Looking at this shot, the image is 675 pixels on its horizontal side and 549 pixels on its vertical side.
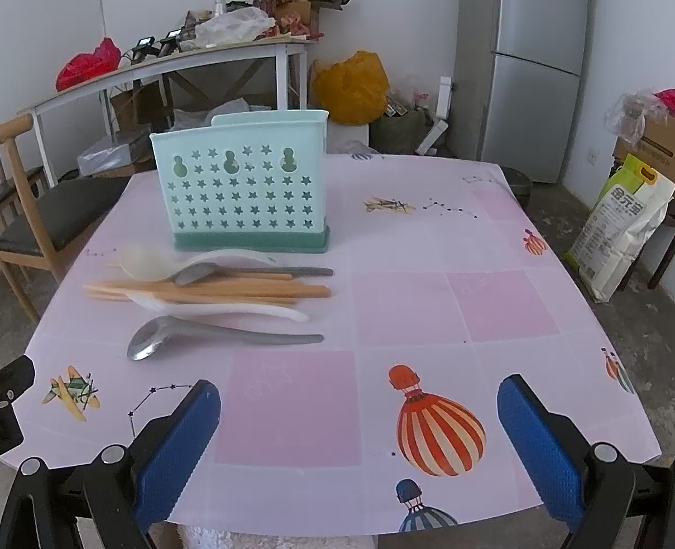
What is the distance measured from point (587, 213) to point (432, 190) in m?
1.639

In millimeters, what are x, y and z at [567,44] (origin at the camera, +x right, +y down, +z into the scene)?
(1211, -1264, 1228)

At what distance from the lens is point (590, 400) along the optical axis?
0.204 m

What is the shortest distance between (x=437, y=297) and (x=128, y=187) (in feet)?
1.947

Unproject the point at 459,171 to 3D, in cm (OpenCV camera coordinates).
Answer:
(21.5, -18.4, 56.6)

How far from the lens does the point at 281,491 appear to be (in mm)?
172

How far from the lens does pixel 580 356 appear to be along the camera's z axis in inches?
9.48

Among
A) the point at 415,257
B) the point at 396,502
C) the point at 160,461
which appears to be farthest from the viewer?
the point at 415,257

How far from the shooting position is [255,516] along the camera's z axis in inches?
6.26

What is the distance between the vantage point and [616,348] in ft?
2.703

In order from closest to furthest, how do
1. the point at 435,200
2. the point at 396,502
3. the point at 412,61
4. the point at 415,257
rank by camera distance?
the point at 396,502 < the point at 415,257 < the point at 435,200 < the point at 412,61

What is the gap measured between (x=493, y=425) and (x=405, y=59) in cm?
219.0

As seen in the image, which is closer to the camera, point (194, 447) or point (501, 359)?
point (194, 447)

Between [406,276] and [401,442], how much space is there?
0.567 feet

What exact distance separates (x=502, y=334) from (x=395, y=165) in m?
0.398

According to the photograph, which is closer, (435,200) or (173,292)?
(173,292)

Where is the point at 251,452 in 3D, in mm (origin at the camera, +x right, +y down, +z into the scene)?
(-56, 111, 192)

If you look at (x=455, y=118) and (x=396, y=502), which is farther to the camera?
(x=455, y=118)

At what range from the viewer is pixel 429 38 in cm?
173.4

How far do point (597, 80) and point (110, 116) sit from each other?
104.80 inches

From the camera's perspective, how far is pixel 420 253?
36.3 centimetres

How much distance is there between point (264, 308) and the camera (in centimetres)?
29.1

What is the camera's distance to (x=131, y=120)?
1520 millimetres
